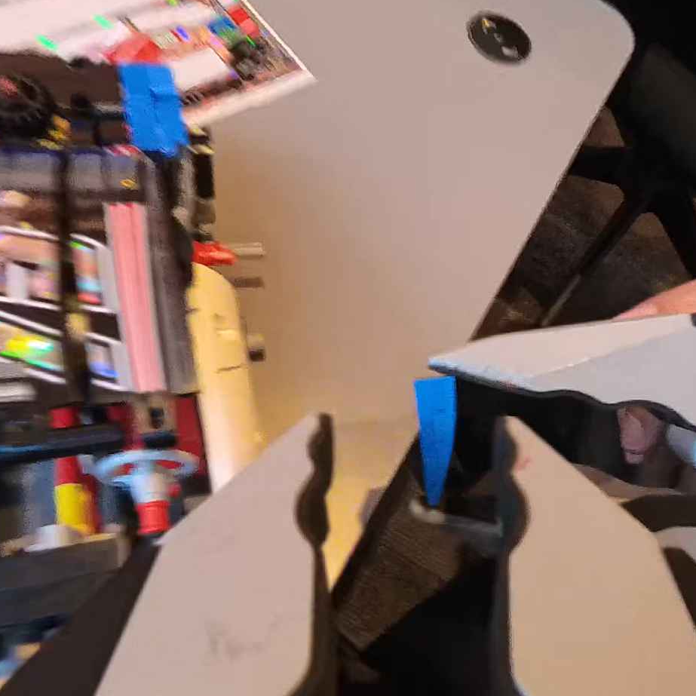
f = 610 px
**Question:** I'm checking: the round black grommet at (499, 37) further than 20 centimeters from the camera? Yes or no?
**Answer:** yes

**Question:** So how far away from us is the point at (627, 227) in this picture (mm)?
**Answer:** The point at (627, 227) sits about 1055 millimeters away.

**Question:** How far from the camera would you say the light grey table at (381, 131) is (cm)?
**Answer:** Depth: 30.6 centimeters.

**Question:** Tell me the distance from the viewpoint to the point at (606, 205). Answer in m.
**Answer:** That's 1.291 meters.

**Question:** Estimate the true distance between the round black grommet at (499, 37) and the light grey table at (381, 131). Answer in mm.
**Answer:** They're about 100 millimeters apart.

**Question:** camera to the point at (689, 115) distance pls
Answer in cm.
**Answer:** Roughly 75.6 centimeters from the viewpoint.

